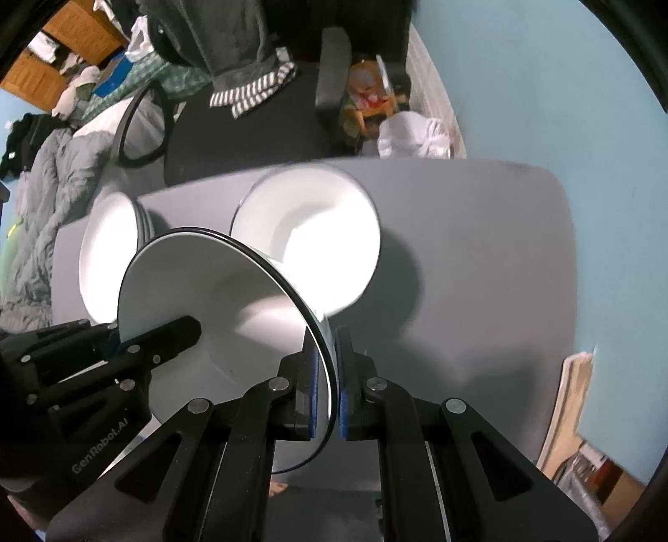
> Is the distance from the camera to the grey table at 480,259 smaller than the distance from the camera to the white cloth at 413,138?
Yes
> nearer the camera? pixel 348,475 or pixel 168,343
Pixel 168,343
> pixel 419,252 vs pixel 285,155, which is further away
Pixel 285,155
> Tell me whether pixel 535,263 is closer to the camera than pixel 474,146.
Yes
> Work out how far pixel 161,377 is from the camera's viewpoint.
About 10.8 cm
